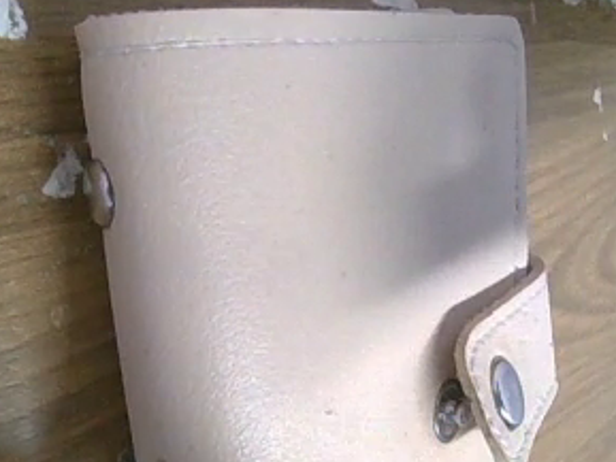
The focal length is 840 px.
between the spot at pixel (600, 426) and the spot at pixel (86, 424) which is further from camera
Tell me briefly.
Probably the spot at pixel (600, 426).
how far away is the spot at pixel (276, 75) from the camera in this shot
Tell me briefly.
Looks like 8.4cm.
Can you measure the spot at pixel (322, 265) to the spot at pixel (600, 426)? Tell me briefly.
Close to 14.6cm.
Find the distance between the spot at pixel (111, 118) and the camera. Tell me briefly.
Close to 7.6cm.
